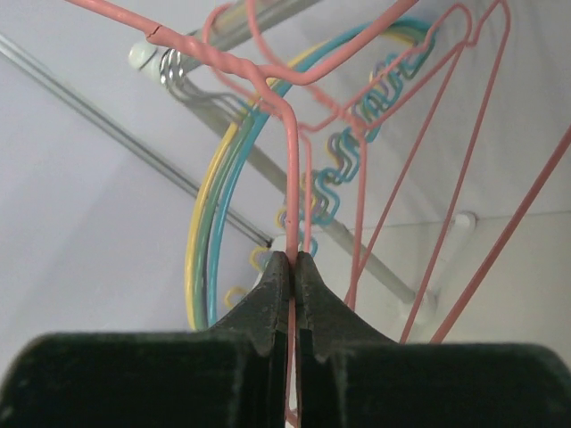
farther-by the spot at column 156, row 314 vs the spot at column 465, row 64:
510 mm
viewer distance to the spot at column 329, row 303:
93 mm
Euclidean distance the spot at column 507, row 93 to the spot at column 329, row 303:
477 mm
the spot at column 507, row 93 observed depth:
456 mm
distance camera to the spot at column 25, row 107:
824 mm
